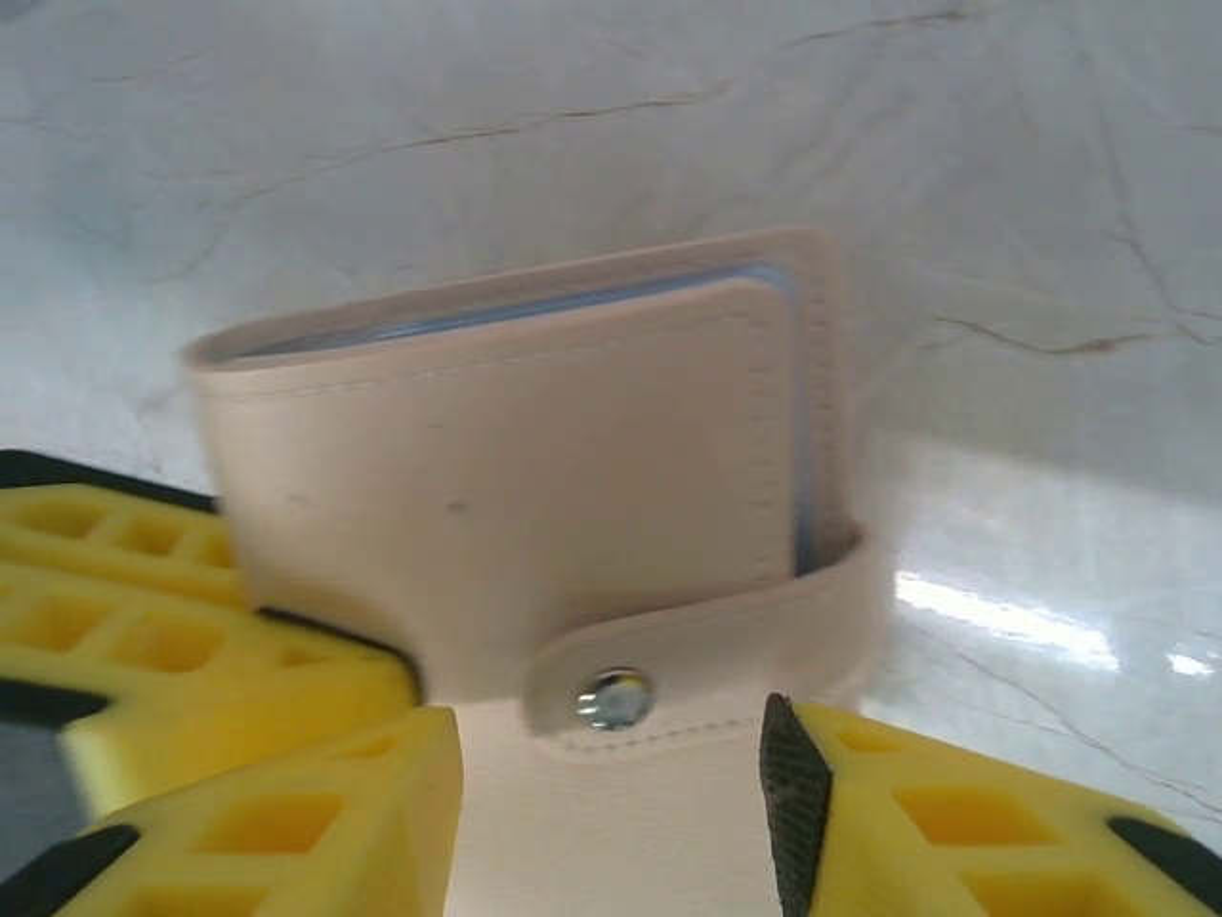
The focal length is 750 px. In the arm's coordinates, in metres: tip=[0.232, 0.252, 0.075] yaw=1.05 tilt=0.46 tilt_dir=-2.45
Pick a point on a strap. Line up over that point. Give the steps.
Strap: pixel (764, 621)
Going straight down, the gripper lands at: (634, 715)
Offset right in the picture ≈ 0.014 m
Offset up in the picture ≈ 0.013 m
Picture right, in the arm's axes = (cos(yaw), sin(yaw)) = (cos(1.05), sin(1.05)) = (0.498, 0.867)
Picture up, in the arm's axes = (-sin(yaw), cos(yaw)) = (-0.867, 0.498)
Move = offset right × picture right + offset up × picture up = 0.014 × (0.498, 0.867) + 0.013 × (-0.867, 0.498) = (-0.004, 0.019) m
Goal = tip + move = (0.232, 0.252) + (-0.004, 0.019) = (0.228, 0.271) m
Distance to move = √((-0.004)² + 0.019²) = 0.019 m
Already lined up (within 0.02 m)? 0.019 < 0.02, so yes
